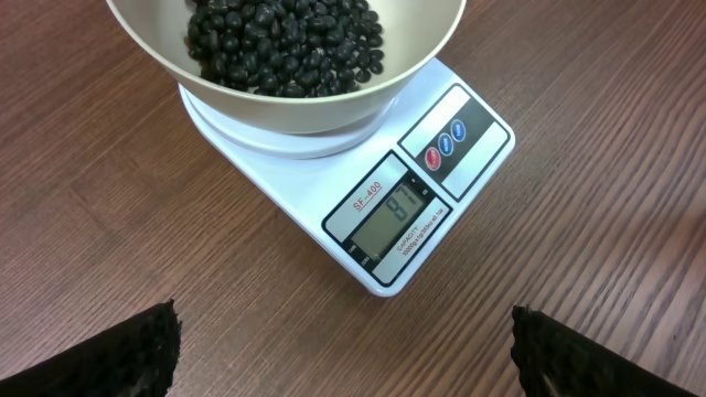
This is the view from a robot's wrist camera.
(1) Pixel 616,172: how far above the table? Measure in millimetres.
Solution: about 0 mm
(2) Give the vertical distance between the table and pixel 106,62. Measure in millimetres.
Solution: about 0 mm
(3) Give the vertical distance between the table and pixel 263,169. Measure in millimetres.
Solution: about 23 mm
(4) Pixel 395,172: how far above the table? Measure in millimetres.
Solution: about 22 mm
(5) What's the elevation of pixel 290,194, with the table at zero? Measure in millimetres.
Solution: about 23 mm
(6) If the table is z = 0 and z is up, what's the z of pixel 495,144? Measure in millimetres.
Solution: about 18 mm
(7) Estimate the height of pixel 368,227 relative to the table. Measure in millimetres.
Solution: about 21 mm
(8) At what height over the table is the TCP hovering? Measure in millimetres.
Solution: about 131 mm
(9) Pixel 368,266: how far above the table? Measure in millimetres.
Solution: about 19 mm
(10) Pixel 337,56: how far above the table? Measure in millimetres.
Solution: about 52 mm
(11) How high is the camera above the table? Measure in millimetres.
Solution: about 231 mm
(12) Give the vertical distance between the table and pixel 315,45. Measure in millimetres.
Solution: about 53 mm
